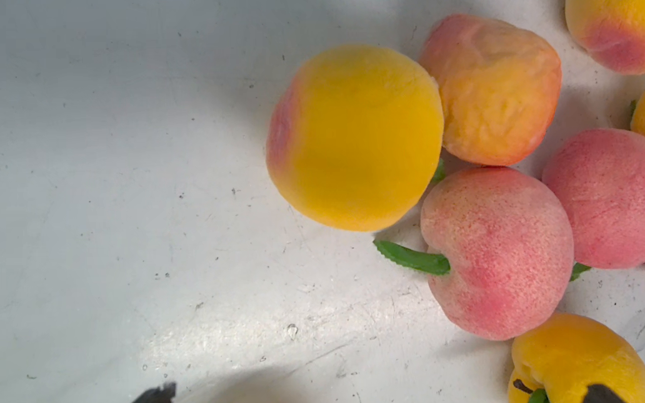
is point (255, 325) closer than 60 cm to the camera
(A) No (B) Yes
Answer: B
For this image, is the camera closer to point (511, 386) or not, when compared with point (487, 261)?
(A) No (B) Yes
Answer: A
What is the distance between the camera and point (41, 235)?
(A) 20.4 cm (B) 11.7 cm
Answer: A
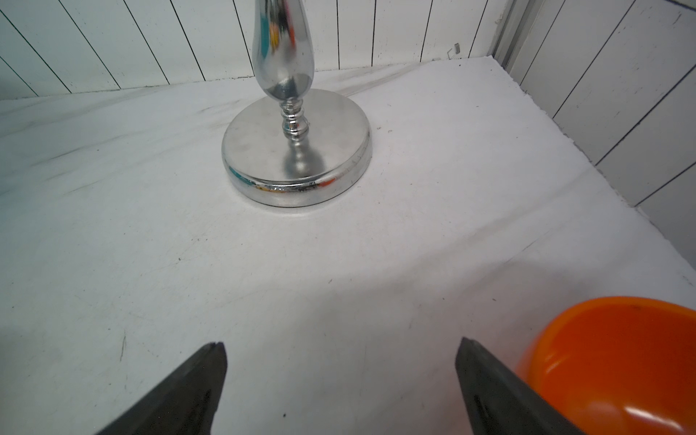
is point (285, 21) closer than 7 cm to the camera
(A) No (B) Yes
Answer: A
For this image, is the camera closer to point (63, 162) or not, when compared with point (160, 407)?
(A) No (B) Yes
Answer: A
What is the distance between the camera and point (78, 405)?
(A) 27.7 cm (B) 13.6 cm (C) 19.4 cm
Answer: B
